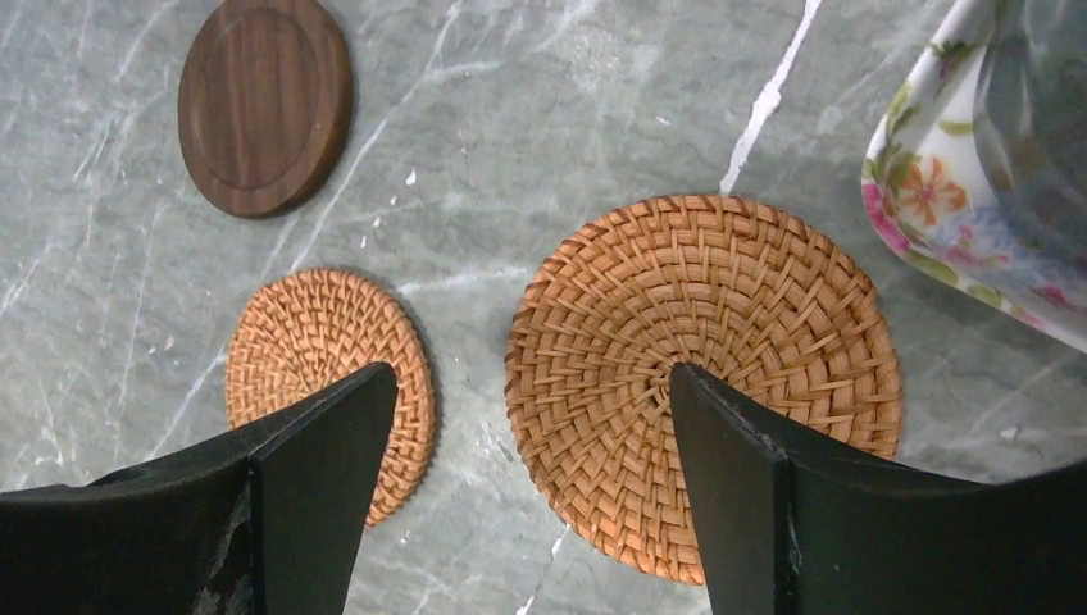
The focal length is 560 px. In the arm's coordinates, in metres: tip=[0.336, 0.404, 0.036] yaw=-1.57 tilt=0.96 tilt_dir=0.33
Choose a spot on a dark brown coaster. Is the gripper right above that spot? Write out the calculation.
Dark brown coaster: at (265, 95)
Going straight down, the gripper lands at: (562, 368)
Offset right in the image ≈ -0.121 m
Offset up in the image ≈ 0.100 m
Image right, in the arm's axes = (cos(yaw), sin(yaw)) = (cos(-1.57), sin(-1.57)) = (0.001, -1.000)
Image up, in the arm's axes = (-sin(yaw), cos(yaw)) = (1.000, 0.001)
Move = offset right × image right + offset up × image up = -0.121 × (0.001, -1.000) + 0.100 × (1.000, 0.001) = (0.100, 0.121) m
Target = tip + move = (0.336, 0.404) + (0.100, 0.121) = (0.436, 0.525) m
Length of the move = √(0.100² + 0.121²) = 0.157 m
Lined up (within 0.02 m)? 0.157 ≥ 0.02, so no
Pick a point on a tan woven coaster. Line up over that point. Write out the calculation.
Tan woven coaster: at (700, 281)
Going straight down, the gripper lands at: (562, 368)
Offset right in the image ≈ 0.041 m
Offset up in the image ≈ 0.026 m
Image right, in the arm's axes = (cos(yaw), sin(yaw)) = (cos(-1.57), sin(-1.57)) = (0.001, -1.000)
Image up, in the arm's axes = (-sin(yaw), cos(yaw)) = (1.000, 0.001)
Move = offset right × image right + offset up × image up = 0.041 × (0.001, -1.000) + 0.026 × (1.000, 0.001) = (0.026, -0.041) m
Target = tip + move = (0.336, 0.404) + (0.026, -0.041) = (0.362, 0.363) m
Length of the move = √(0.026² + (-0.041)²) = 0.049 m
Lined up before moving (within 0.02 m)? 0.049 ≥ 0.02, so no
